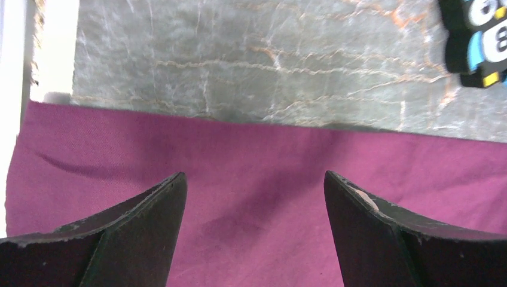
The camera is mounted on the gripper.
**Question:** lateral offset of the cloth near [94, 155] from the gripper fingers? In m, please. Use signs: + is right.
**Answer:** -0.09

